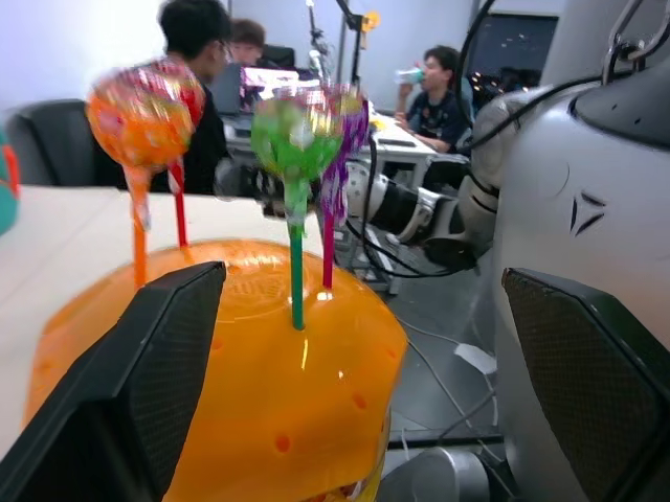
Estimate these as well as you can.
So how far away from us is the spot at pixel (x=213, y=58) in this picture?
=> 112.2 centimeters
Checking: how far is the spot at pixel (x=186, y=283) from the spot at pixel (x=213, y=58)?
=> 121.4 centimeters
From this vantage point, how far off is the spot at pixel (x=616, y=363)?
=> 6.5 centimeters
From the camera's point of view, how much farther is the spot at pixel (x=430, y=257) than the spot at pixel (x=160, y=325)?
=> 40.0 centimeters
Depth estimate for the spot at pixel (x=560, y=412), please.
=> 7.8 centimeters
